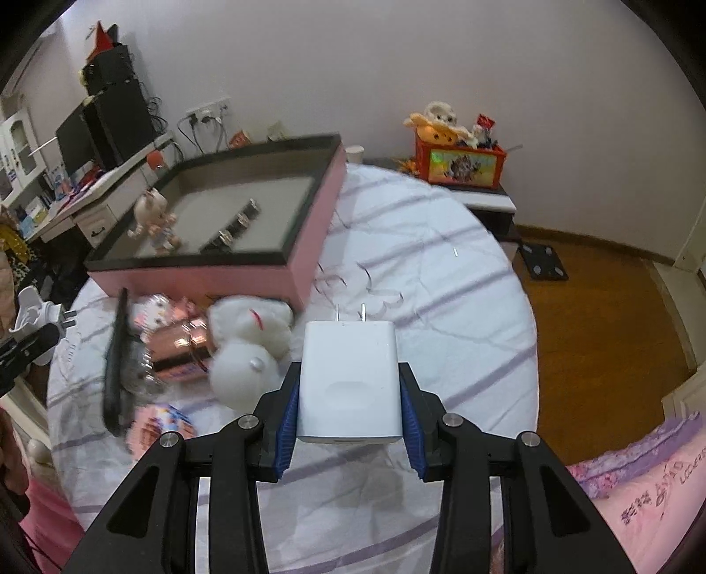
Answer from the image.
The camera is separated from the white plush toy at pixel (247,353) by 0.144 m.
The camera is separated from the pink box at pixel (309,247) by 0.215 m.
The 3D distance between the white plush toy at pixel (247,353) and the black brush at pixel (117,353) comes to 0.122 m.
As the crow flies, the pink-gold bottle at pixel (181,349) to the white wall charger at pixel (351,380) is 0.125 m.
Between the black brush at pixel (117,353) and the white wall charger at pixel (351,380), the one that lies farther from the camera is the black brush.
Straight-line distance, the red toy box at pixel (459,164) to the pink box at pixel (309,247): 0.879 m.
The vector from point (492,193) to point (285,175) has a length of 0.839 m.
